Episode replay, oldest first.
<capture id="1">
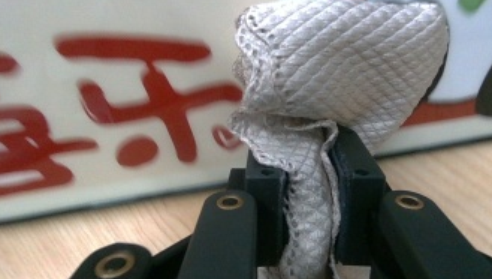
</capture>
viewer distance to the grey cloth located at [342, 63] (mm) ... 77
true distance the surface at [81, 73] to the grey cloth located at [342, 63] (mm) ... 71
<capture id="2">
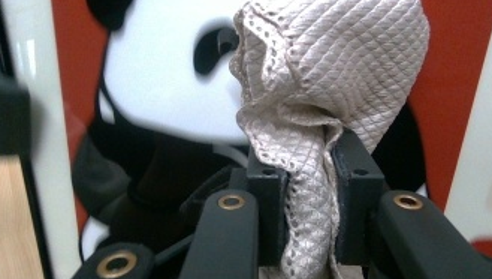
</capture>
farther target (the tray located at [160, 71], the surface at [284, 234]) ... tray located at [160, 71]
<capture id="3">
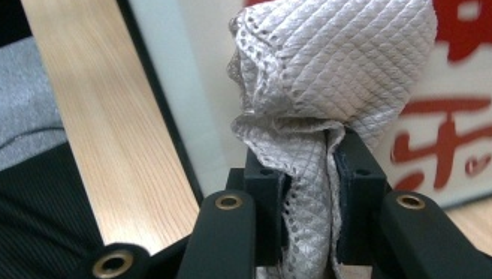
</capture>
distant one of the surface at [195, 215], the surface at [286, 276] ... surface at [195, 215]
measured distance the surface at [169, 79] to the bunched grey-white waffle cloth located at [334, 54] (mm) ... 73
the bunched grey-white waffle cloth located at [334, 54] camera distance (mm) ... 78
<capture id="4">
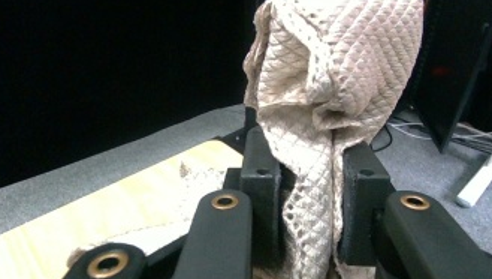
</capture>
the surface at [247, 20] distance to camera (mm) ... 1415
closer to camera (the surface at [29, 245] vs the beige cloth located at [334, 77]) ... beige cloth located at [334, 77]
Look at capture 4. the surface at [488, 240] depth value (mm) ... 1156
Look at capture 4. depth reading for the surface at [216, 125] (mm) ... 1632
